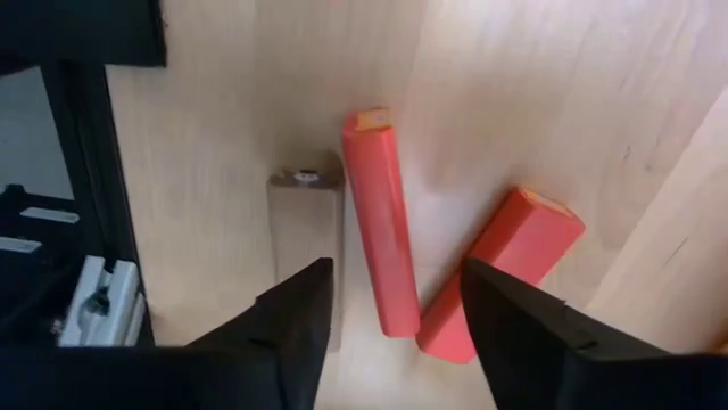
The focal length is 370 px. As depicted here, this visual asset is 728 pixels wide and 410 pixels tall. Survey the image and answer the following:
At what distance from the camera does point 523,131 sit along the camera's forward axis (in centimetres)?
11.9

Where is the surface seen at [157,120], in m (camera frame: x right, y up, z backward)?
(-0.068, 0.028, -0.119)

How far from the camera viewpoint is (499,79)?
0.366ft

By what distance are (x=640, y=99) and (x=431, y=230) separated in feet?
0.26

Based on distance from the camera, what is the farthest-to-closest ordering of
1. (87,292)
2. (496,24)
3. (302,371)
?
(87,292), (496,24), (302,371)

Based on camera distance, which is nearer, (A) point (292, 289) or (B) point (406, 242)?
(A) point (292, 289)

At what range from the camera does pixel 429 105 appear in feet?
0.38

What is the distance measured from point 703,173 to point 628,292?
54 mm

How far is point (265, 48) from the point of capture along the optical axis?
10.8 centimetres

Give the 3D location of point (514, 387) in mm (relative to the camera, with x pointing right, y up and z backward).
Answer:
(31, -38, -75)

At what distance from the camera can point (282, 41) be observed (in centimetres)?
10.7

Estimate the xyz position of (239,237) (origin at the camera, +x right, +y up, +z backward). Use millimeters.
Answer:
(-48, -12, -141)

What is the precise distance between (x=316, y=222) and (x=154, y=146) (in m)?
0.06

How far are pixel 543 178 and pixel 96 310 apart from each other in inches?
6.92

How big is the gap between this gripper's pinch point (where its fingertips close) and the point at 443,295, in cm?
4.6

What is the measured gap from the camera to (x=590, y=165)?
0.408ft

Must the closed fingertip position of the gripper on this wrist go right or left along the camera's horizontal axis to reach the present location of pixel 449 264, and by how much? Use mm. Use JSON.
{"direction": "right", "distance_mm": 23}

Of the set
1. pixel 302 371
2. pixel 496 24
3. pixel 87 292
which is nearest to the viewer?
pixel 302 371

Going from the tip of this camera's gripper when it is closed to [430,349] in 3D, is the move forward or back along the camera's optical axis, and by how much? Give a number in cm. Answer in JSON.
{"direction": "forward", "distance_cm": 4.3}

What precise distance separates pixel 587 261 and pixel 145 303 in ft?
0.61

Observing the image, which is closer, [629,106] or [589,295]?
[629,106]

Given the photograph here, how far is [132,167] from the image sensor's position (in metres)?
0.13

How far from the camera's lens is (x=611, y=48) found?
0.11 metres

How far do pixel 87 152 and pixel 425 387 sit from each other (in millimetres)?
176

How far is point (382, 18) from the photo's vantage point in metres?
0.10

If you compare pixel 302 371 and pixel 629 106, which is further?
pixel 629 106

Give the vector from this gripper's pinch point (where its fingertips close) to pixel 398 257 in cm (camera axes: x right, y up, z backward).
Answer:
(0.0, 0.2, -1.0)
